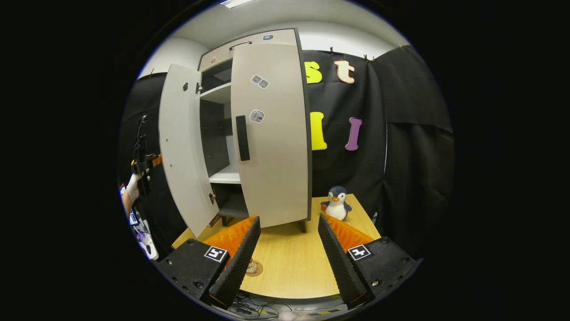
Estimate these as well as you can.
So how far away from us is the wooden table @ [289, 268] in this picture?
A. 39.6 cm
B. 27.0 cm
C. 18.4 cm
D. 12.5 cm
A.
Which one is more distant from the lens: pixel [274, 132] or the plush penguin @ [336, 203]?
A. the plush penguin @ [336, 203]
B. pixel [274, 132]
A.
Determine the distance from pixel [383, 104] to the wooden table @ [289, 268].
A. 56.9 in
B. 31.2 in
A.
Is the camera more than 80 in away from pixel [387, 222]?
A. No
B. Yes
A.
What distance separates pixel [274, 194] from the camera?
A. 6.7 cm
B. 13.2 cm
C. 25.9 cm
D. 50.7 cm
D.
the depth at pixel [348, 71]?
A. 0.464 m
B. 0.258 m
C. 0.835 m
C.
